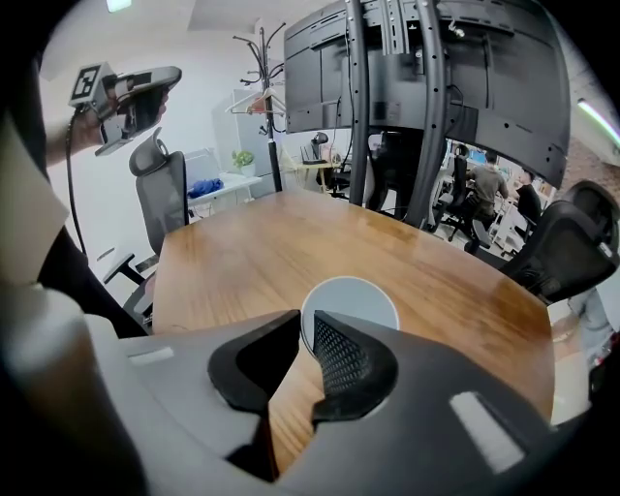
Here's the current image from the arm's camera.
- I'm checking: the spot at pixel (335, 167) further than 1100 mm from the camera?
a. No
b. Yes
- b.
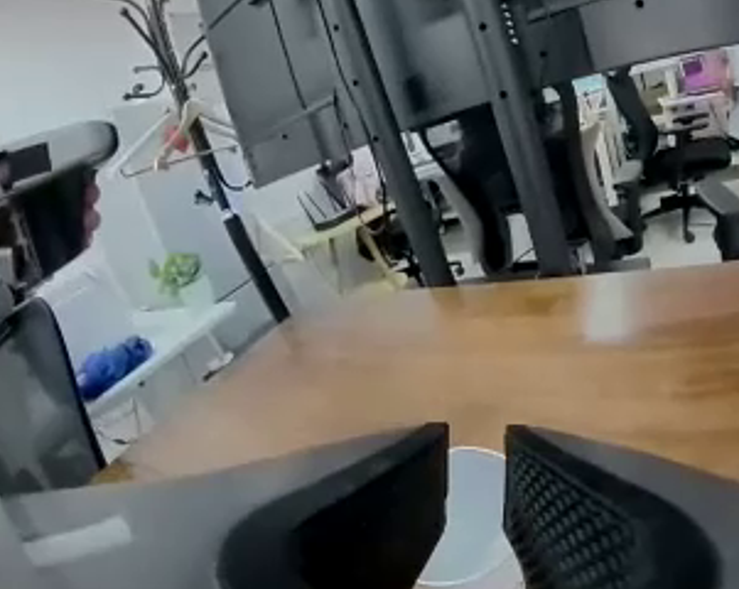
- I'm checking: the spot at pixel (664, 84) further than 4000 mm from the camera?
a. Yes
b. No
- b.
